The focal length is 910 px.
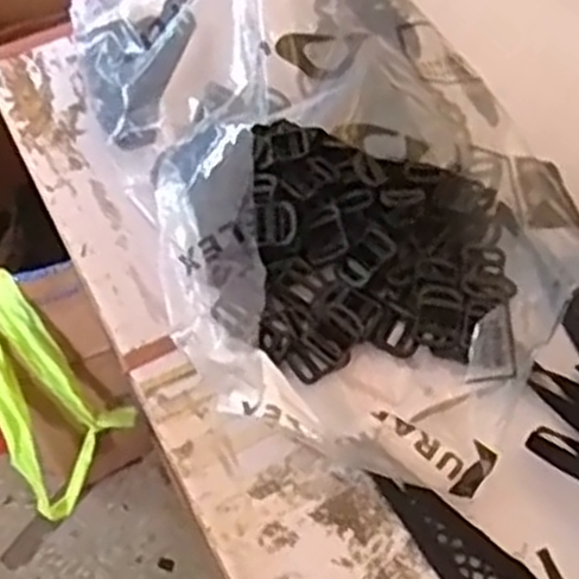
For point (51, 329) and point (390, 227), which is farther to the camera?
point (51, 329)

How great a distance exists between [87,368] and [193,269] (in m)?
0.554

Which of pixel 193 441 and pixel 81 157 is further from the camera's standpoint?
pixel 81 157

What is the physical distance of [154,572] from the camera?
1.192 metres

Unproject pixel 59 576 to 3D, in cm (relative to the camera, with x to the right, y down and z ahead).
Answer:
(-30.0, 37.5, 118.5)

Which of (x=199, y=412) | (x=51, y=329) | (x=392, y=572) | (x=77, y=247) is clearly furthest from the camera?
(x=51, y=329)

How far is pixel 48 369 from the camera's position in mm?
941

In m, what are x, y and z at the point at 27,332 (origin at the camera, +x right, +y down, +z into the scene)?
(-0.253, 0.042, 0.891)

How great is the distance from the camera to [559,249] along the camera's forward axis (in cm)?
50.3

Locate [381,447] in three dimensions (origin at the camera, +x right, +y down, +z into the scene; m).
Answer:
(0.049, 0.085, 0.482)

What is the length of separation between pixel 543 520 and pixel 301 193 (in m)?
0.231

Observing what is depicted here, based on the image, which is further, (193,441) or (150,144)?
(150,144)

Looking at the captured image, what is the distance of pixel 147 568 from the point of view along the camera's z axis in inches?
46.93

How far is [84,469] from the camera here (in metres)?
1.101

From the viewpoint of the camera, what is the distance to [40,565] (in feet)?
3.903

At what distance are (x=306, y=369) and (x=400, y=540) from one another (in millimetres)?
105

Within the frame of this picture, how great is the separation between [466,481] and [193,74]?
304 mm

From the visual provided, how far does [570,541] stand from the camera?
0.462 m

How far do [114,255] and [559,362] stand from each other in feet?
0.892

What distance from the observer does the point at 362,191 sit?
1.772ft

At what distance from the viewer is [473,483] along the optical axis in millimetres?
467

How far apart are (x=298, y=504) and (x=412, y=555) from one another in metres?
0.065

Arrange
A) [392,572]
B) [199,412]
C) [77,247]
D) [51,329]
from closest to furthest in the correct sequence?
1. [392,572]
2. [199,412]
3. [77,247]
4. [51,329]
